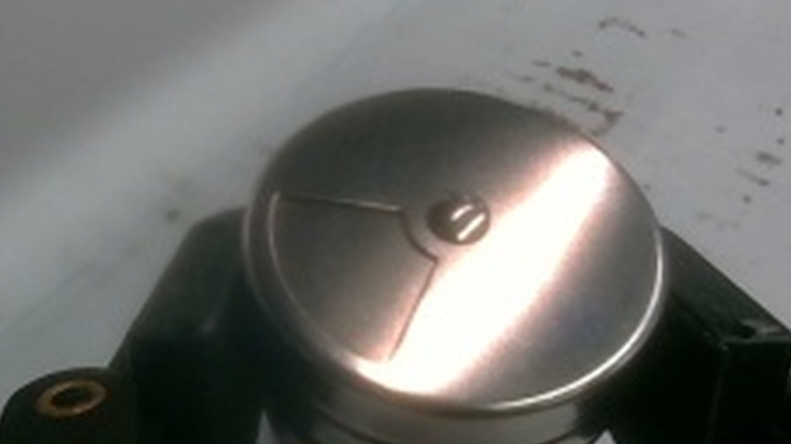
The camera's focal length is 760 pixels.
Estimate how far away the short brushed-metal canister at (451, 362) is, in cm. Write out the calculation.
True span ~ 3.2 cm
Edges: (245, 257), (594, 436)
Apparent span = sqrt((594 - 245)**2 + (436 - 257)**2) = 392 px
Distance from the camera = focal length * true span / apparent span = 760 * 3.2 / 392 = 6.2 cm
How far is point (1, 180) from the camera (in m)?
0.186
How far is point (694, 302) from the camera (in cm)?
7.1
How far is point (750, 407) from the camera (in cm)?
6.5
